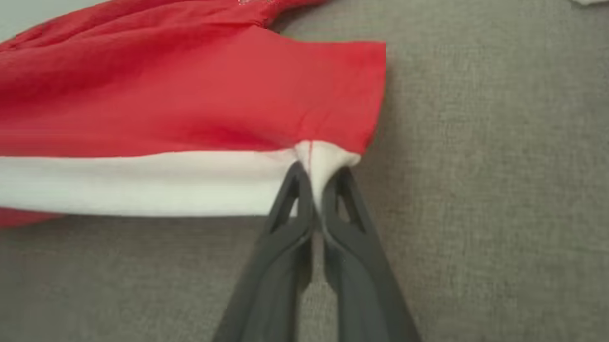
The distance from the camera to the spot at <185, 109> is 0.176 m.
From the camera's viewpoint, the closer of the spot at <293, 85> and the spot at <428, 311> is the spot at <428, 311>.
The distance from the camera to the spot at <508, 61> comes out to 0.175 m.
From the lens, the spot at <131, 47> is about 0.214 m away.
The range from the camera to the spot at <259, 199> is 0.138 m.
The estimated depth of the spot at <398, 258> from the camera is 0.140 m.
